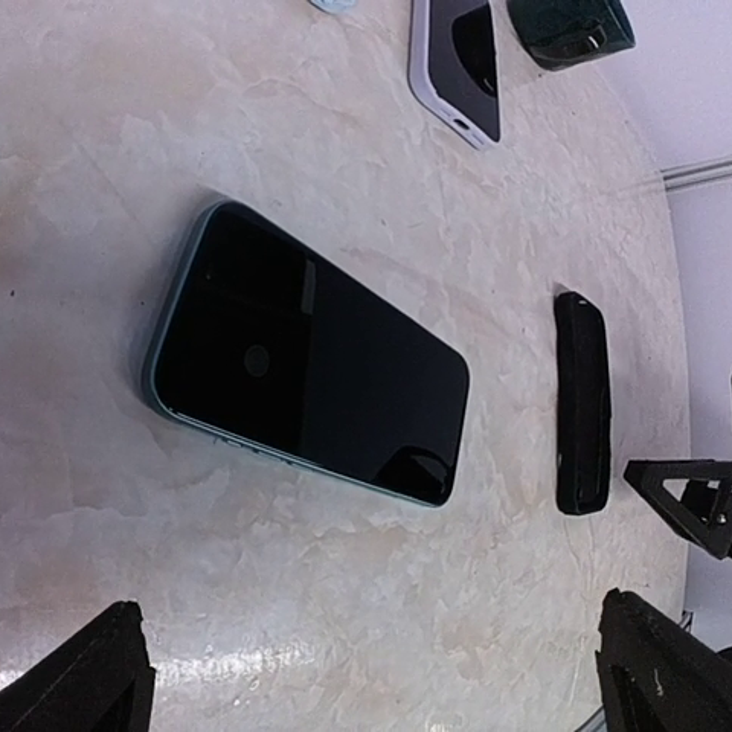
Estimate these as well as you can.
Is the phone at [278, 354] less than 4cm from where the fingers end?
no

